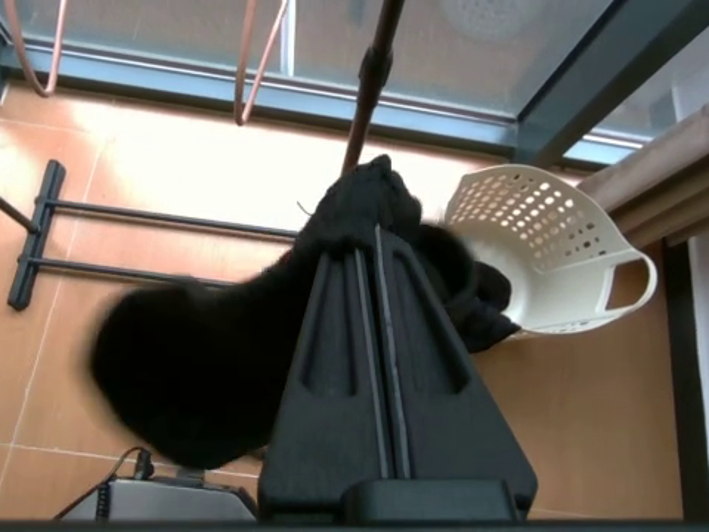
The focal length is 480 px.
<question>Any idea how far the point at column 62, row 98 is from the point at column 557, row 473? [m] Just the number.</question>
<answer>1.60</answer>
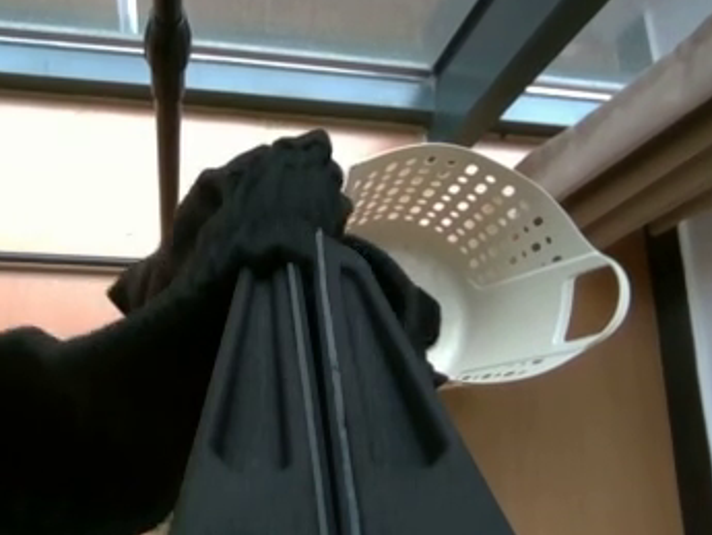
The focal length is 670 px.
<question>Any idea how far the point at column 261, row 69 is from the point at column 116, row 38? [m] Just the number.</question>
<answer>0.28</answer>
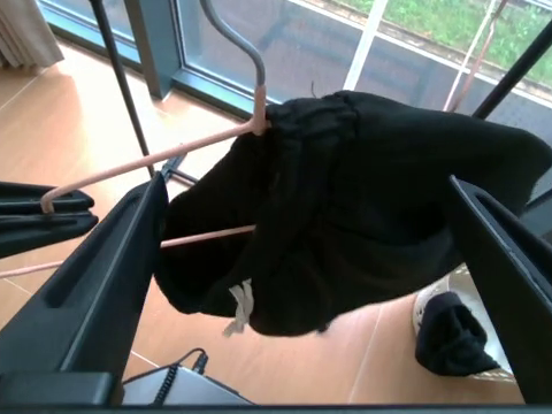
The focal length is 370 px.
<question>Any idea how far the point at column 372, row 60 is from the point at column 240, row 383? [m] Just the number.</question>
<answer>1.06</answer>
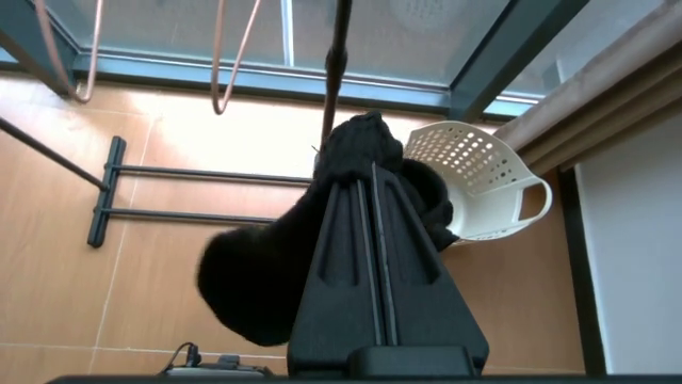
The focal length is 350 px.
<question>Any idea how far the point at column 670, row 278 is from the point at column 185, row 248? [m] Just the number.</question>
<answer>1.38</answer>
